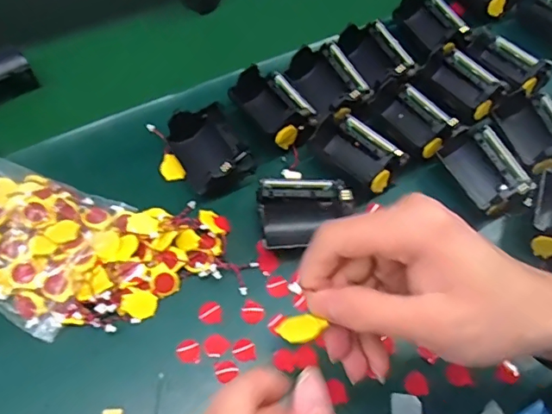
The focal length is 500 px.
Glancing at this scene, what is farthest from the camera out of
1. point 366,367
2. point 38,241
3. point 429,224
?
point 38,241

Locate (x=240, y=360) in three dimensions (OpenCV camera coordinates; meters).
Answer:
(-0.025, 0.108, 0.348)

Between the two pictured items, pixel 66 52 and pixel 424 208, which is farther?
pixel 66 52

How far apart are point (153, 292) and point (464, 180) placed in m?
0.271

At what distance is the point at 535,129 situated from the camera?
17.38 inches

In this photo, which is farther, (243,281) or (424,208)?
(243,281)

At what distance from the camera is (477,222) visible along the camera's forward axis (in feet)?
1.383

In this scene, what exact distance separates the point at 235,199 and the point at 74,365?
0.173m

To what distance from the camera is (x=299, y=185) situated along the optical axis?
15.30 inches

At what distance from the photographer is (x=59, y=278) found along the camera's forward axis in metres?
0.345

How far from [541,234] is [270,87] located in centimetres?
25.5

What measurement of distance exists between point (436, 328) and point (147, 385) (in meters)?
0.210

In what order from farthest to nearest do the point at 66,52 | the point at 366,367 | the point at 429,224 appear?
the point at 66,52, the point at 366,367, the point at 429,224

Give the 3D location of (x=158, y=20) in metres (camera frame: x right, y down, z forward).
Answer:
(-0.118, -0.188, 0.499)

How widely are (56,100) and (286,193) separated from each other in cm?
25.0

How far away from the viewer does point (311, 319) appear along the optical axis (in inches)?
10.01

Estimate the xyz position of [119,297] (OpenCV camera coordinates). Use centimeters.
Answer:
(-11.2, 6.4, 35.4)

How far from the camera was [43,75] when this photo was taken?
0.470 m

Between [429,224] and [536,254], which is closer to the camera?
[429,224]

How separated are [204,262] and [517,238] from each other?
0.253 m

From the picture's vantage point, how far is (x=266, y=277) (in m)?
0.379

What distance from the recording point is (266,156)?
428mm

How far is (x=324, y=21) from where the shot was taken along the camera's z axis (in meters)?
0.597
